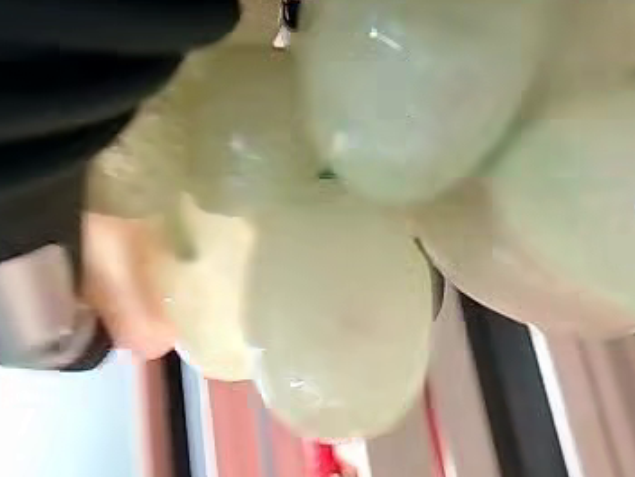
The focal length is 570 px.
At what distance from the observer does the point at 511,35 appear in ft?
0.206

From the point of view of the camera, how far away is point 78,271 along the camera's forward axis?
0.136 m

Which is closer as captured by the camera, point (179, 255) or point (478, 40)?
point (478, 40)

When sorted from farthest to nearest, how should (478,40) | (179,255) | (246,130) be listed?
(179,255)
(246,130)
(478,40)

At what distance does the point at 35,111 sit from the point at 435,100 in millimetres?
43

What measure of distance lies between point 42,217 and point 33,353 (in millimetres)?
53

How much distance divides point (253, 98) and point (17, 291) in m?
0.063

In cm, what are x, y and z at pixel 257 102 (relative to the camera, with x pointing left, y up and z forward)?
(0.9, 2.1, 9.4)

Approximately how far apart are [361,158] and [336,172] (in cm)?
1.1

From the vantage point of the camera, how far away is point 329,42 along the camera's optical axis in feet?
0.214

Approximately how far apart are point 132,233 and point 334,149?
0.214 ft

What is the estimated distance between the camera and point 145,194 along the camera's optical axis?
4.45 inches

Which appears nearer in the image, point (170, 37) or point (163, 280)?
point (170, 37)

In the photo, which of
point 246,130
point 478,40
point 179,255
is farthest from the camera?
point 179,255

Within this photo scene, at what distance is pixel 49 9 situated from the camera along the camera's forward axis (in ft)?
0.183

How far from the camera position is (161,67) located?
7.0 centimetres

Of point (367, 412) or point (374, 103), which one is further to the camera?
point (367, 412)

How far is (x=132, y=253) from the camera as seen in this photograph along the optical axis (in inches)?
5.00

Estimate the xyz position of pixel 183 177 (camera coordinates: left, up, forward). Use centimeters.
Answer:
(2.4, 1.1, 10.7)

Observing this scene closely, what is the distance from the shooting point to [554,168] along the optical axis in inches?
2.42

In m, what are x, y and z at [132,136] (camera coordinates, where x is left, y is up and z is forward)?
(0.032, 0.017, 0.106)

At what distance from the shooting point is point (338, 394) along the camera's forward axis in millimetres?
99
